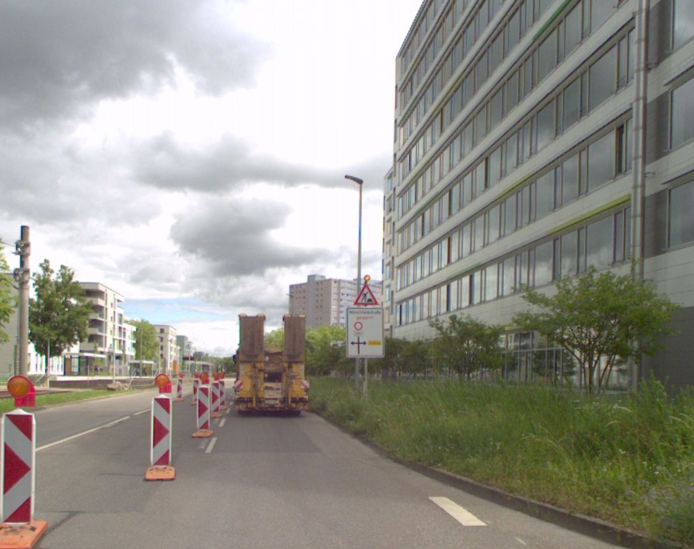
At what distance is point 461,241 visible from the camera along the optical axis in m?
43.9

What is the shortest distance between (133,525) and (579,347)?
38.5ft

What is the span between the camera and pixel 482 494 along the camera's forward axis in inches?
304

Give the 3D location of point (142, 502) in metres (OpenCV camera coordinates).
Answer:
(-2.44, 2.66, 7.09)

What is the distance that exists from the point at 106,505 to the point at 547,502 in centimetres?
483

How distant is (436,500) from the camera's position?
24.4ft

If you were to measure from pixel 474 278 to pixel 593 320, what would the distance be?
27.1m

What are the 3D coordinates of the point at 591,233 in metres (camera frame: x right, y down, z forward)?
(10.22, -1.52, 28.76)

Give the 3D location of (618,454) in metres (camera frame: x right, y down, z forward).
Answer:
(2.87, 1.92, 6.91)

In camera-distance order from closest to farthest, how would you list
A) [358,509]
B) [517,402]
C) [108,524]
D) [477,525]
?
[108,524], [477,525], [358,509], [517,402]

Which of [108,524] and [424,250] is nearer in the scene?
[108,524]

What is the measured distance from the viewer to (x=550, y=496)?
6.84m

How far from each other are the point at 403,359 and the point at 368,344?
10.5 metres

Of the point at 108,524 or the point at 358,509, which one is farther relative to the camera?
the point at 358,509

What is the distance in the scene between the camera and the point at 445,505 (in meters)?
7.17

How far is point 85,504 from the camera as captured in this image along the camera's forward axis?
680 centimetres

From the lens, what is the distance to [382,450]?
11086 millimetres

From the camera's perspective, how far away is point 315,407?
23690mm

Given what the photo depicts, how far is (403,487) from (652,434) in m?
3.02

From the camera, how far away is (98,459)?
1029 centimetres

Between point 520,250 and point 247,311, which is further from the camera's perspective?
point 520,250

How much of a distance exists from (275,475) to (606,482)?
14.9 ft

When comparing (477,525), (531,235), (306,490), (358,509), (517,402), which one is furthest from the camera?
(531,235)
